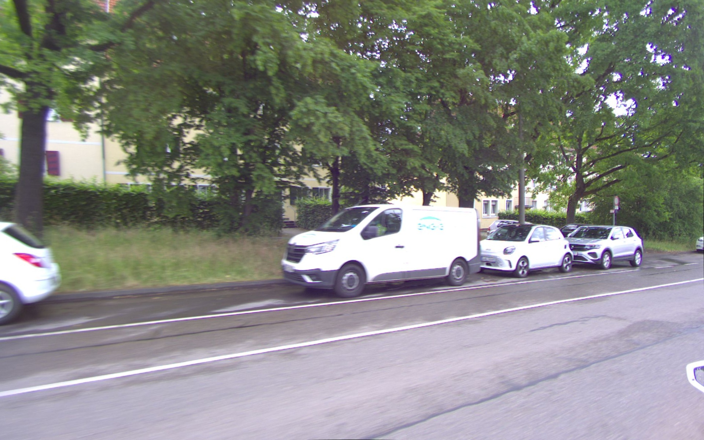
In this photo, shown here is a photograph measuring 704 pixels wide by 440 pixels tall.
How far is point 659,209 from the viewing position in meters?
25.4

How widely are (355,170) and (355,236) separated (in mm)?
7590

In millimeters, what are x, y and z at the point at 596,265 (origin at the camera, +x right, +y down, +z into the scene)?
(8753, 1478, 13070)

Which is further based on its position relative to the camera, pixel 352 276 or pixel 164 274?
pixel 164 274

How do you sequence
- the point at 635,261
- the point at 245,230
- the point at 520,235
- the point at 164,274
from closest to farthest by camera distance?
the point at 164,274
the point at 520,235
the point at 245,230
the point at 635,261

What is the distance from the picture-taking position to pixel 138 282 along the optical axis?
7641 mm

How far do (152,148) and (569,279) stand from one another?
449 inches

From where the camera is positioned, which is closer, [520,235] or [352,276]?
[352,276]

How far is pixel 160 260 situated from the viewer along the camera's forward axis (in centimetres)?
869

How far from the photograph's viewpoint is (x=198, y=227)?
17.6 m

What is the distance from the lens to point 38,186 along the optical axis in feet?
32.2

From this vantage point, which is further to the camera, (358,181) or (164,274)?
(358,181)

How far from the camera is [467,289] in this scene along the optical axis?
27.3ft

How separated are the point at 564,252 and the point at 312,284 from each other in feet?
30.1

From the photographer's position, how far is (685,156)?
65.1 feet

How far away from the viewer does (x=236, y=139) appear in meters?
9.09

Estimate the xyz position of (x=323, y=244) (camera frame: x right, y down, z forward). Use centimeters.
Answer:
(-62, 42, 718)

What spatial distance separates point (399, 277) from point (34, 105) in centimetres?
1004

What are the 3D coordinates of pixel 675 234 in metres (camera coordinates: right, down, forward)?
(23.05, 0.79, 25.90)

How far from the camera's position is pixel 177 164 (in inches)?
465

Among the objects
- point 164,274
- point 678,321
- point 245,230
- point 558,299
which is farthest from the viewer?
point 245,230

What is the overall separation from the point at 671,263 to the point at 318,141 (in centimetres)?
1495

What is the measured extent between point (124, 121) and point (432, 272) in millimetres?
7843
